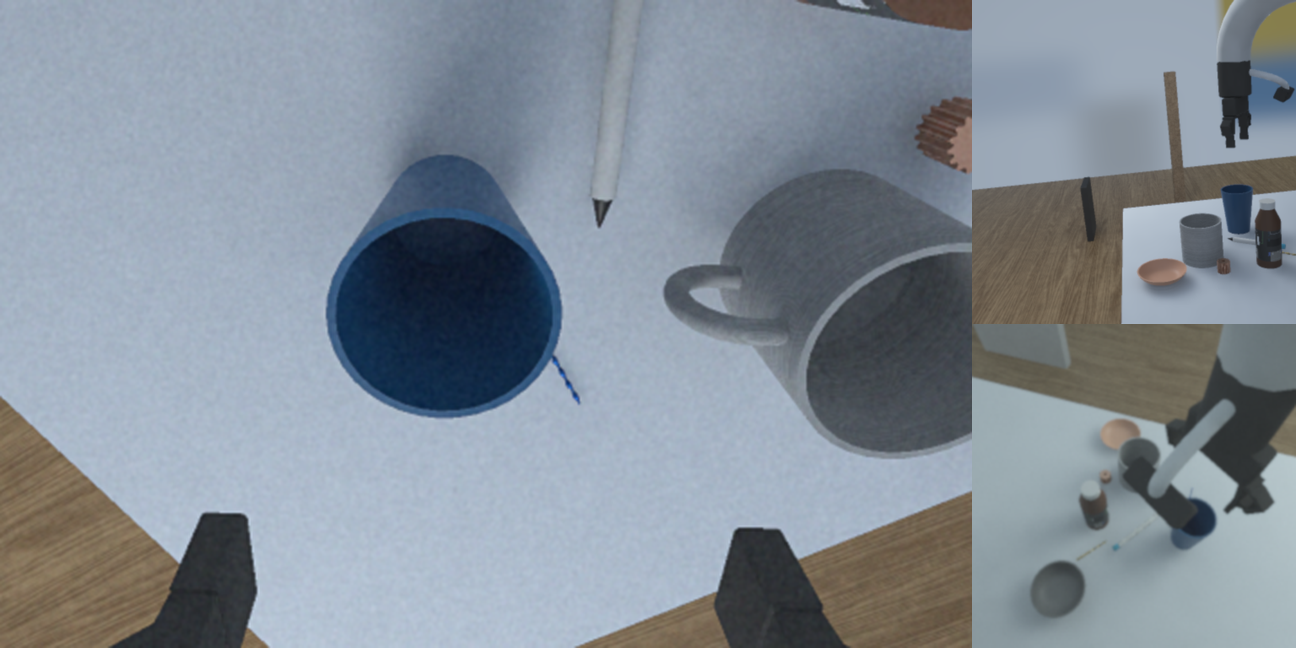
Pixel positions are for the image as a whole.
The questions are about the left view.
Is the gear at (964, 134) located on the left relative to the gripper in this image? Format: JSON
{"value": false}

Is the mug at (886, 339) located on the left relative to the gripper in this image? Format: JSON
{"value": false}

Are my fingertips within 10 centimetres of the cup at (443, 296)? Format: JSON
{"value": false}

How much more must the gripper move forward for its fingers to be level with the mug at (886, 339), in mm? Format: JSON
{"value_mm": 194}

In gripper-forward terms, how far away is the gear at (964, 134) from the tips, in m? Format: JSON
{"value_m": 0.191}

